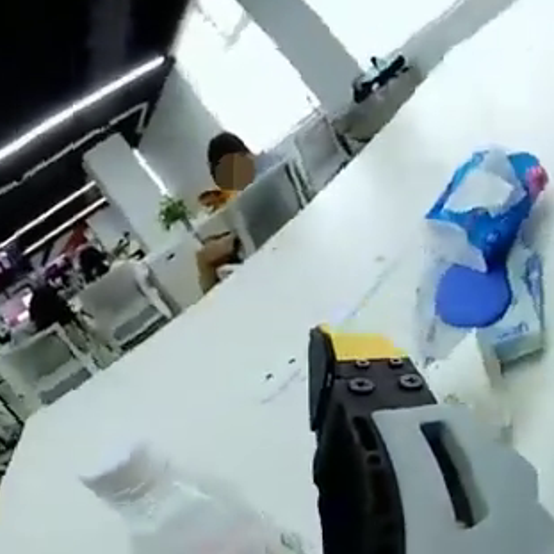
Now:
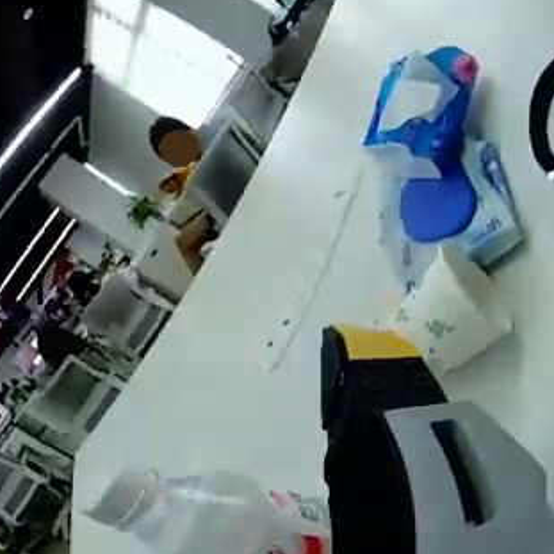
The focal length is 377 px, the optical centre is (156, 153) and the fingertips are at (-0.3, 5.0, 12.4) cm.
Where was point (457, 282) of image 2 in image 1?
[474, 369]
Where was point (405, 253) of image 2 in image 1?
[430, 331]
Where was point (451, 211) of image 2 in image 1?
[485, 304]
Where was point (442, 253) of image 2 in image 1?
[466, 340]
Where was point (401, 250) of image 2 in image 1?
[428, 327]
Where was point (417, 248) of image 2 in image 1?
[443, 329]
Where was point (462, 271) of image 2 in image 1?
[485, 358]
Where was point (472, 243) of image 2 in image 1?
[496, 338]
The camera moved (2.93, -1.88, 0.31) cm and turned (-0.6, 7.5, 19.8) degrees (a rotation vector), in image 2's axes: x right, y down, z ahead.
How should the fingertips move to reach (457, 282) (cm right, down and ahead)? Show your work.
Same point in image 1: (474, 369)
Lens distortion: too large to triangulate
Depth by eye ≈ 14.4 cm
Right of the camera ≈ 16.1 cm
Down from the camera ≈ 6.9 cm
From the fingertips = (right, down, depth) - fingertips = (16.1, 6.9, 14.4) - (-0.3, 5.0, 12.4) = (16.4, 1.9, 2.0) cm
Between the fingers? no
